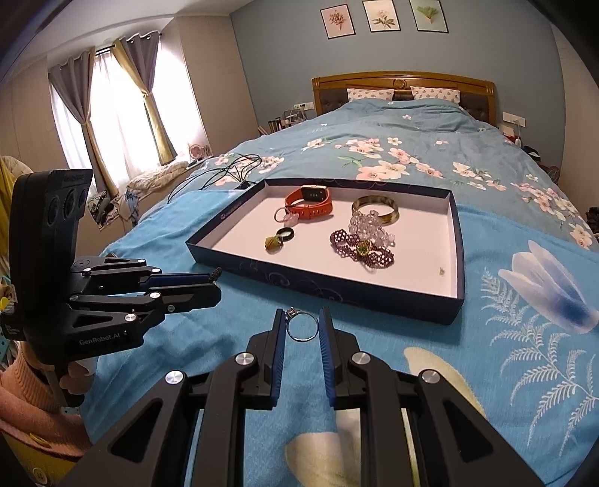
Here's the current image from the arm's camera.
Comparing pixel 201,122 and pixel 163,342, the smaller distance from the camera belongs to pixel 163,342.
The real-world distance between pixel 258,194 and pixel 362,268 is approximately 9.1 inches.
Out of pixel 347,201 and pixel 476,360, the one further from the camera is pixel 347,201.
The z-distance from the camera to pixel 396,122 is 42.3 inches.
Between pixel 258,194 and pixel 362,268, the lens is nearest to pixel 362,268.
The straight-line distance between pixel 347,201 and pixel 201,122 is 96.7 inches.
